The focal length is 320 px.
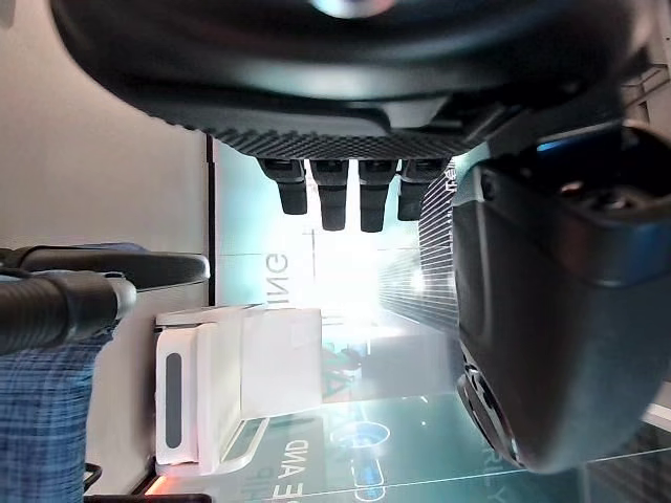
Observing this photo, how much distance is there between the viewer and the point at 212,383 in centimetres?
88.7

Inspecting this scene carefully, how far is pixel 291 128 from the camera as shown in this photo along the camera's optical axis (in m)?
0.063

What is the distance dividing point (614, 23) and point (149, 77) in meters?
0.067

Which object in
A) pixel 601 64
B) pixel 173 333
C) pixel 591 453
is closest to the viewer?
pixel 601 64

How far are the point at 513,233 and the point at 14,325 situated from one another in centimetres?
13.7

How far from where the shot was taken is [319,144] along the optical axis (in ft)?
0.233

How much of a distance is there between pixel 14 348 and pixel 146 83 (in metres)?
0.099

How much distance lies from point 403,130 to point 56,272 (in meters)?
0.134

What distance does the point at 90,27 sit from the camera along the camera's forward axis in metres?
0.042

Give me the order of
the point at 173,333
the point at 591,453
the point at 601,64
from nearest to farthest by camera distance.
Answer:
1. the point at 601,64
2. the point at 591,453
3. the point at 173,333

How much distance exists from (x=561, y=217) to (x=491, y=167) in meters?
0.018

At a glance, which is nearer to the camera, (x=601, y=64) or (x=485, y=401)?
(x=601, y=64)

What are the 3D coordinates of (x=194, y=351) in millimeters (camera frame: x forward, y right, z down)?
(850, -424, 239)

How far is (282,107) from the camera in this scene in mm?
55

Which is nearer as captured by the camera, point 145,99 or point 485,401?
point 145,99

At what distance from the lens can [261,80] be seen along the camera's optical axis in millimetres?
49

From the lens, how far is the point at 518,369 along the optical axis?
0.066 metres

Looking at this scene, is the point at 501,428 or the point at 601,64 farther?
the point at 501,428

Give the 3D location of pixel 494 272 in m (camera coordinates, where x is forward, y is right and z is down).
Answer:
(0.064, 0.029, 0.002)

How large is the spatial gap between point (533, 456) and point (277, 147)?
0.302 feet

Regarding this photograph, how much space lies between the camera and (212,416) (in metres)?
0.877

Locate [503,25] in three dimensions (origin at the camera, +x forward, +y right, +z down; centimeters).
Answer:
(4.1, 2.0, -3.1)

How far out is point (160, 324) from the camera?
35.65 inches
